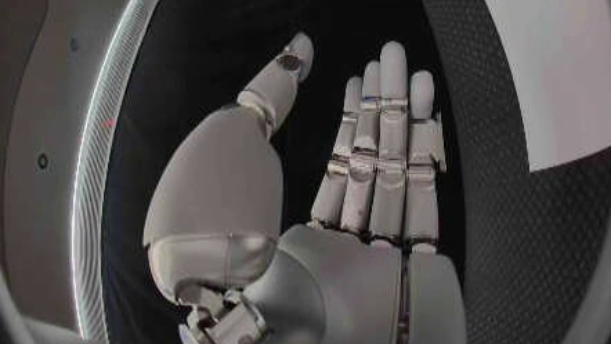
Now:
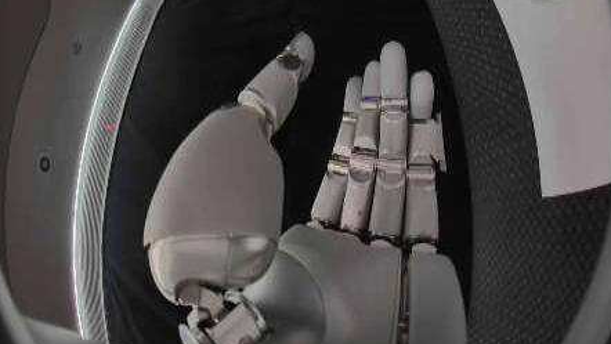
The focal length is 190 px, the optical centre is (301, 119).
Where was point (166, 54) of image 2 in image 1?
[164, 50]
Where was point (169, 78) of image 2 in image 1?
[167, 73]
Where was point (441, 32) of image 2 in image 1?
[433, 23]
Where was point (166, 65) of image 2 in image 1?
[164, 61]
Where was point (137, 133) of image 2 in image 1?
[135, 129]
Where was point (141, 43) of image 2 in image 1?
[138, 40]
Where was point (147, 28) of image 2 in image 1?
[144, 25]
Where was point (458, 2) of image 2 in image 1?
out of view
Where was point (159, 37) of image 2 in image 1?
[157, 34]
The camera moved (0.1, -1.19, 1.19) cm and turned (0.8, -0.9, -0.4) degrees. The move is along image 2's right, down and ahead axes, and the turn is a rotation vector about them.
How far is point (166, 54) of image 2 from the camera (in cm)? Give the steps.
Same point in image 1: (164, 50)
Lens distortion: too large to triangulate
Estimated depth ≈ 94.1 cm
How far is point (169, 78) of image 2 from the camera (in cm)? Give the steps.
Same point in image 1: (167, 73)
Lens distortion: too large to triangulate
Estimated depth ≈ 85.1 cm
